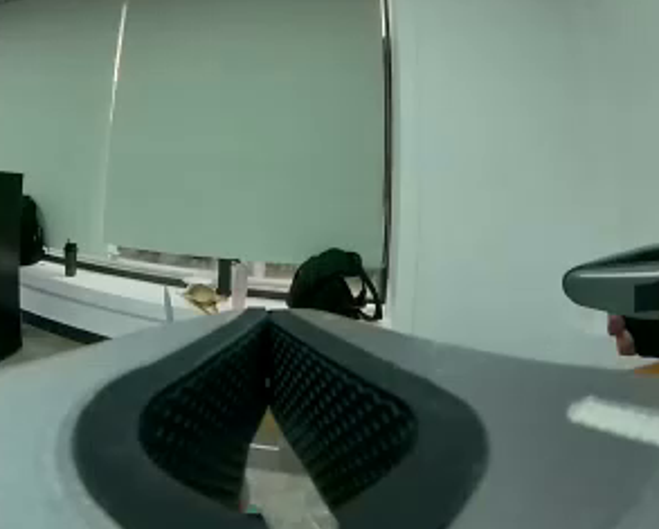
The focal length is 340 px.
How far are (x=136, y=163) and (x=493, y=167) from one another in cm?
198.1

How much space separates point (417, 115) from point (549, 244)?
93.7cm

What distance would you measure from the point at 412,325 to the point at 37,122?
2.726 meters

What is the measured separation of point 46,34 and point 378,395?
117.47 inches

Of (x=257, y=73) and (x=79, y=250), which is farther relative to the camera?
(x=79, y=250)

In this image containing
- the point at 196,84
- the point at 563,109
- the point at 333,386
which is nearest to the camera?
the point at 333,386

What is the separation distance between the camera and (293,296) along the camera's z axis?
67.82 inches

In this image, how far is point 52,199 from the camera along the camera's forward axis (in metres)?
1.851

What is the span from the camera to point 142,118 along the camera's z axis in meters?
1.703

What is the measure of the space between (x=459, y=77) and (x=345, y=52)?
63.9 centimetres

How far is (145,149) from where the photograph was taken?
68.89 inches

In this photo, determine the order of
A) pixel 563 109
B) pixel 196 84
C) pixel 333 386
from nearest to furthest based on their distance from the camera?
pixel 333 386 → pixel 563 109 → pixel 196 84

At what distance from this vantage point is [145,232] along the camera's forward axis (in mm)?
1870

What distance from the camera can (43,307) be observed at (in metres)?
1.819

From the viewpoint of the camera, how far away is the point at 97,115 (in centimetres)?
170.0

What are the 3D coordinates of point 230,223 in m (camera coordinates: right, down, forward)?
(-0.549, -0.211, 1.861)

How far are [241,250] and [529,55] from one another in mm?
1878

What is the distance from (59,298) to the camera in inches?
70.57

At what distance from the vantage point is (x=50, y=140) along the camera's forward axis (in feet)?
5.716

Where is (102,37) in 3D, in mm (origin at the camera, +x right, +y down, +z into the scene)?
(-1490, -1423, 1566)

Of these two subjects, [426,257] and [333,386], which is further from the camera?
[426,257]

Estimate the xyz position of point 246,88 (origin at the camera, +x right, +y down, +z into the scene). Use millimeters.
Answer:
(-449, -963, 1675)

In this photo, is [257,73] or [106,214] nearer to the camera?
[257,73]
